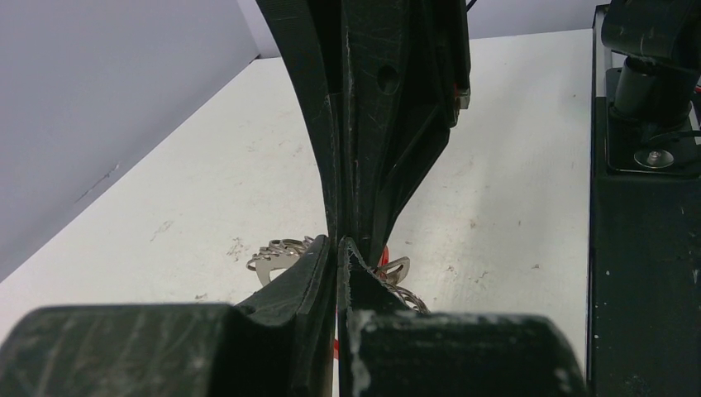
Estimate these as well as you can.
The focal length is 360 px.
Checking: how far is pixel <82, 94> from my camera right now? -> 59.7 centimetres
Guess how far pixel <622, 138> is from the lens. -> 37.0 centimetres
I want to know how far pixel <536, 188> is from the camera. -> 36.4 centimetres
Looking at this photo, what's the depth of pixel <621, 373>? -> 23.6 centimetres
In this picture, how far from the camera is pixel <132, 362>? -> 3.1 centimetres
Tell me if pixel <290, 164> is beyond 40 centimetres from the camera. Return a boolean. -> true
